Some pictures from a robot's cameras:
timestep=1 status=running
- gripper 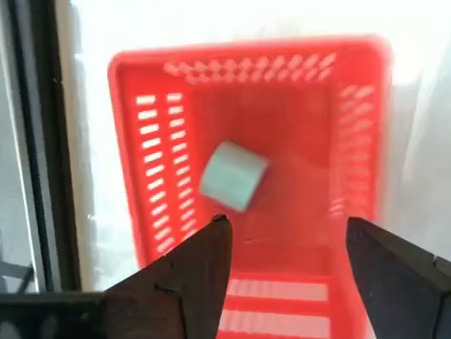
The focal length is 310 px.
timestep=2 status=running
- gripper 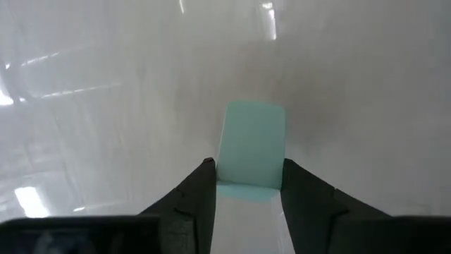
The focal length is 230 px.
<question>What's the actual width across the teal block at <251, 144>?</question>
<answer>about 29 mm</answer>
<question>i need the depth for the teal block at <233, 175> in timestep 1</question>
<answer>about 175 mm</answer>
